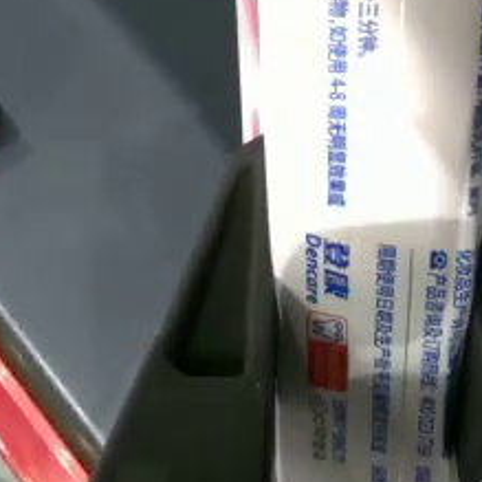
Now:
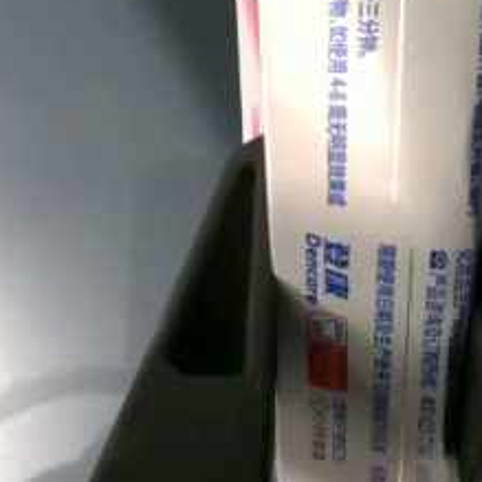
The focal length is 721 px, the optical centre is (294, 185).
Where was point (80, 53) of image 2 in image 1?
[204, 183]
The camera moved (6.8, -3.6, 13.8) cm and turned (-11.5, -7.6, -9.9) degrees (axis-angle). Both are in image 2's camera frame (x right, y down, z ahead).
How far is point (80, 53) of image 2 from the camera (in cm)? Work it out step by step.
In image 1: (204, 183)
Lens distortion: small
Without the rotation = (204, 183) rotated by (11.5, 7.6, 9.9) degrees = (313, 30)
Parallax in x = 313 − 80 = 233 px
Pixels from centre = 313 − 294 = 19 px
Depth = (focal length × move right − pixels from centre × move ahead) / parallax = (721 × 6.8 − 19 × 13.8) / 233 = (4902.8 − 262.2) / 233 = 4640.6 / 233 = 19.9 cm
